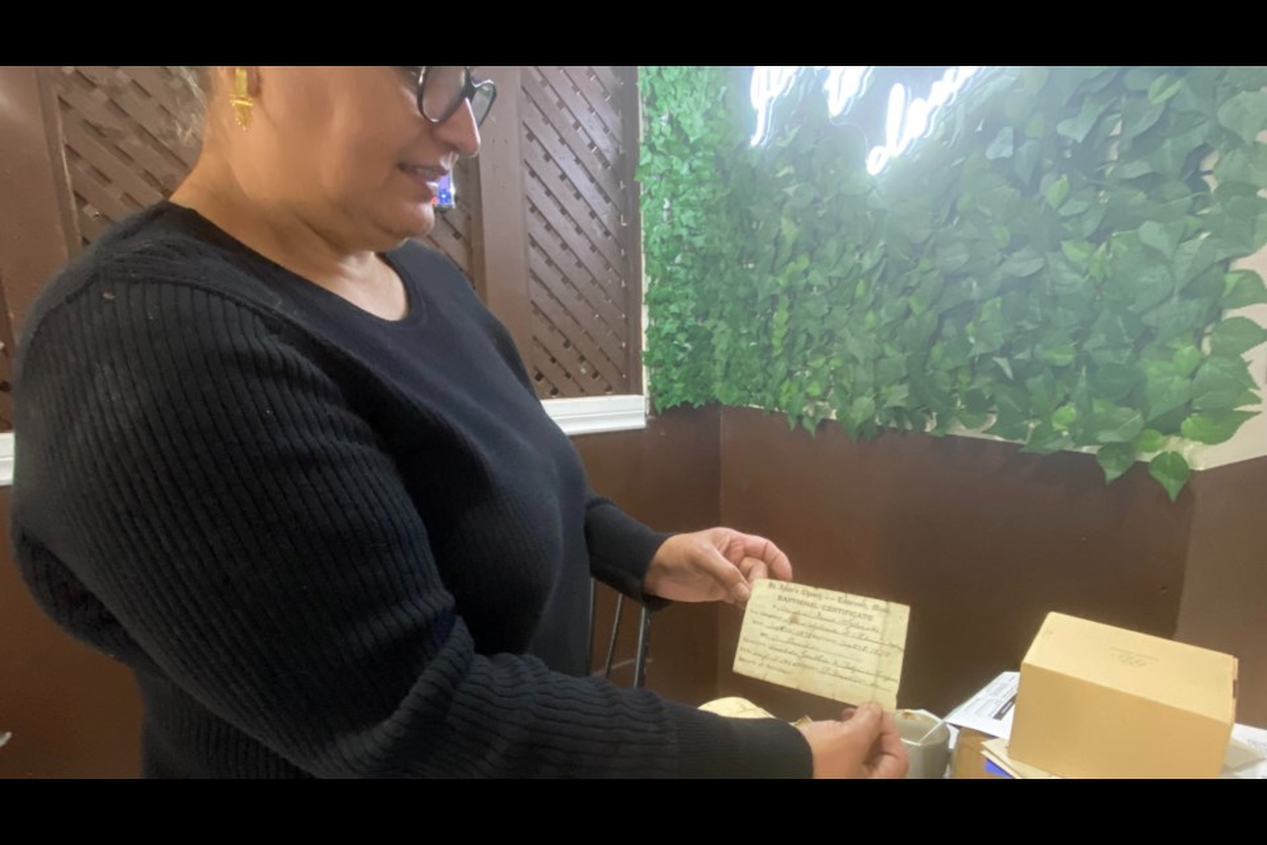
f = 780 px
[INFO] object length the old paper document: 6.4 inches
[INFO] viewer distance to the eyeglasses: 25.4 inches
[INFO] the old paper document depth: 30.7 inches
[INFO] the cardboard box located at column 1122, row 705 actual length: 8.9 inches
